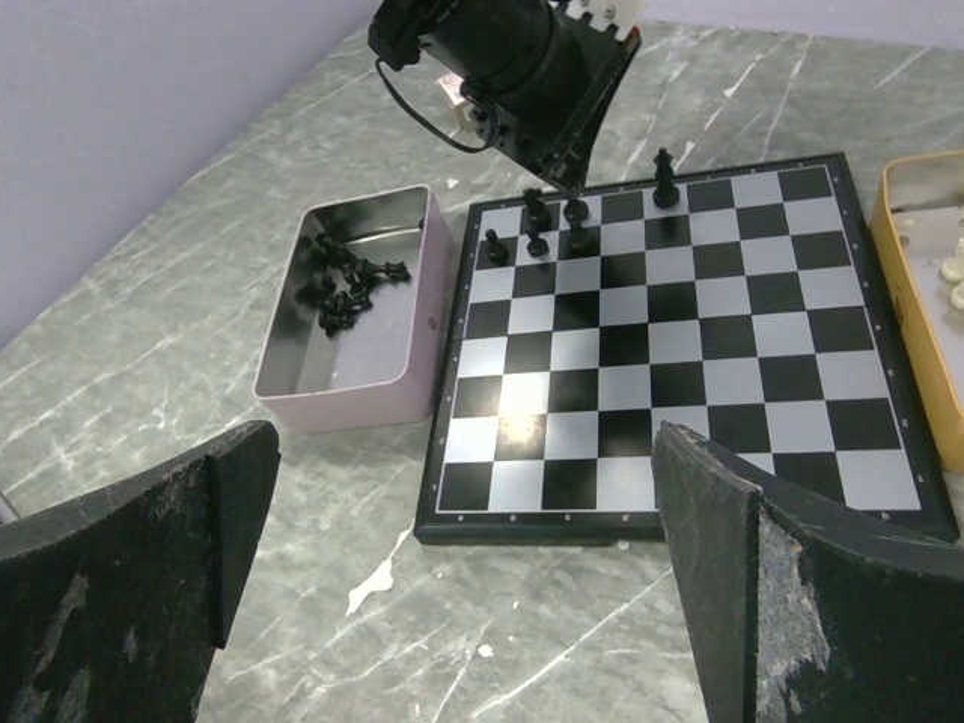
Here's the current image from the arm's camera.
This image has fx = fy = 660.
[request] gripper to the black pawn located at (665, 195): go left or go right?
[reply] Right.
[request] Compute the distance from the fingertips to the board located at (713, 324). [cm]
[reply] 30.2cm.
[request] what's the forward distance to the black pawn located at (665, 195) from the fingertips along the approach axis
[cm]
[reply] 31.7cm.
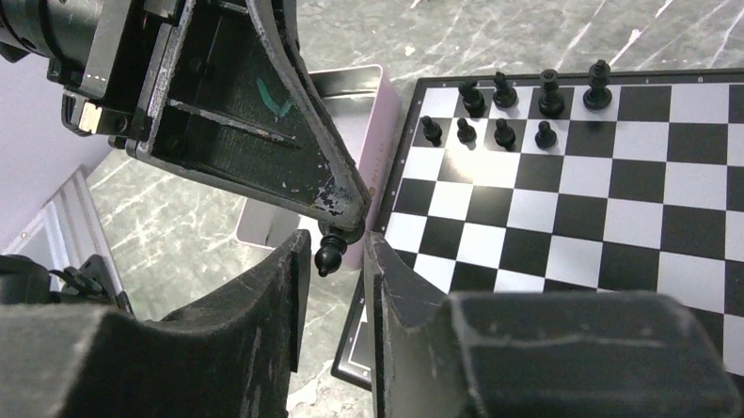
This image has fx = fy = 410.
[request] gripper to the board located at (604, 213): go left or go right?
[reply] Right.
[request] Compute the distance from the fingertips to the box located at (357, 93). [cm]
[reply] 32.2cm.
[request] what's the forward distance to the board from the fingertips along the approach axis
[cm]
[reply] 8.8cm.
